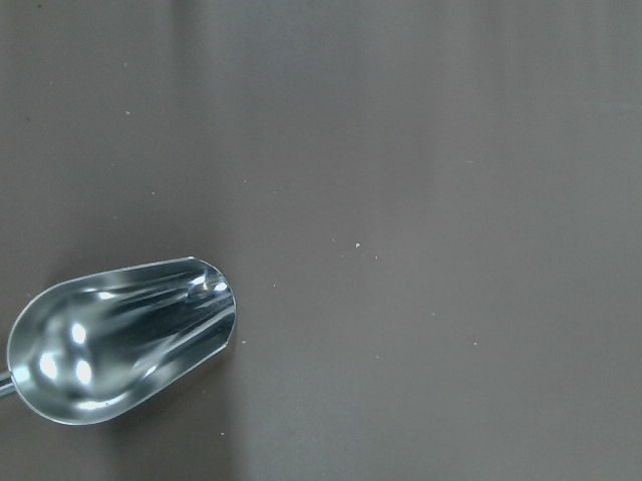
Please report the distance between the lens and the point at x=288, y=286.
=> The z-distance from the camera to the point at x=288, y=286 is 36.2 centimetres.
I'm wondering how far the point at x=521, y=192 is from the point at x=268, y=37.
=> Measured point to point, the point at x=268, y=37 and the point at x=521, y=192 are 23.5 centimetres apart.
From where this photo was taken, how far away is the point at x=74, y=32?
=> Along the camera's viewing axis, the point at x=74, y=32 is 35.4 centimetres out.
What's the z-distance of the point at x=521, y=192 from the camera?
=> Seen from the camera, the point at x=521, y=192 lies at a depth of 37.3 centimetres.
